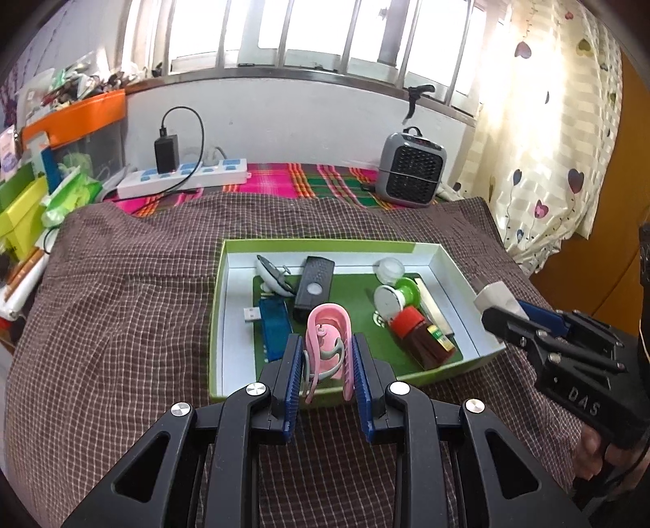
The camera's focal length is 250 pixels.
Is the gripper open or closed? It is open.
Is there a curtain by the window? Yes, a light curtain hangs on the right.
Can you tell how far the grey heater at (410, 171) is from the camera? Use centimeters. Roughly 38.4 centimeters
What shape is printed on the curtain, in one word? Hearts
